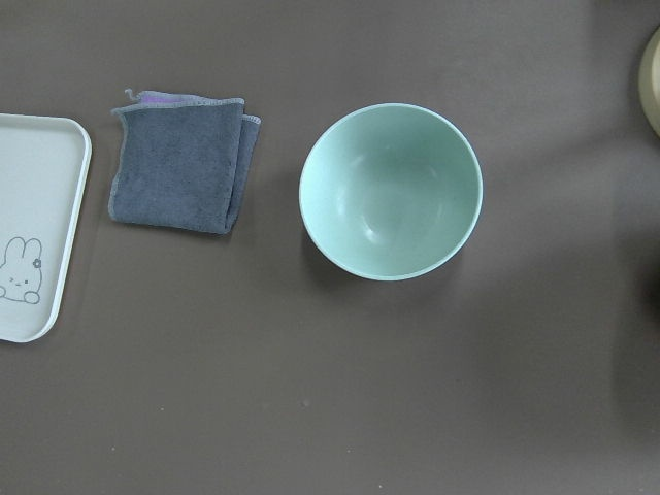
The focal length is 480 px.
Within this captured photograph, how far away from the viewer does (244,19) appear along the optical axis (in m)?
0.465

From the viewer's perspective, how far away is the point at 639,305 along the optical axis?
0.359m

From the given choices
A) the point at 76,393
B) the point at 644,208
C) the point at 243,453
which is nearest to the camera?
the point at 644,208

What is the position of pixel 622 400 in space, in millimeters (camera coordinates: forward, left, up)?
(352, -215, -115)

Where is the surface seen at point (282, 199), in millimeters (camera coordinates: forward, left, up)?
(431, 45, 42)

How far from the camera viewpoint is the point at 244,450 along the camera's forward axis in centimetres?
40.2

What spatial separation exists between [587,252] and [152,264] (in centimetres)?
37.4

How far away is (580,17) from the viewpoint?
40.1cm

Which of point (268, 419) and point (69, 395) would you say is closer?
point (268, 419)

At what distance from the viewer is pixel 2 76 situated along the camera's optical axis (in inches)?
20.32

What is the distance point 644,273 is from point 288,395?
29.6cm

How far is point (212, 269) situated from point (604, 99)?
361 millimetres

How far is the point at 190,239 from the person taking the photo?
44.1 centimetres

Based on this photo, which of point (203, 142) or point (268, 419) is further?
point (203, 142)

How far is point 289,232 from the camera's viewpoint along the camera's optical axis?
1.392 feet

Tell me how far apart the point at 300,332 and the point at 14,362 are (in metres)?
0.286

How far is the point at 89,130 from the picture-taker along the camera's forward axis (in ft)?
1.578

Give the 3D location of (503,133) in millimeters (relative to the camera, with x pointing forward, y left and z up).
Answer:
(399, -144, 94)

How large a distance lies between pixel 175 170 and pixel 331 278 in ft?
0.590

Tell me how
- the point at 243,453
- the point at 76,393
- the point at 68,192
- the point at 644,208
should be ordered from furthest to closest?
the point at 68,192 → the point at 76,393 → the point at 243,453 → the point at 644,208

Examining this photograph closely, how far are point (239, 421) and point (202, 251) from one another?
15.3 cm

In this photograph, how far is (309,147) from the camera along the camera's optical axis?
43.3 centimetres

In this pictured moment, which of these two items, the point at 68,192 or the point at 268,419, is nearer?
the point at 268,419
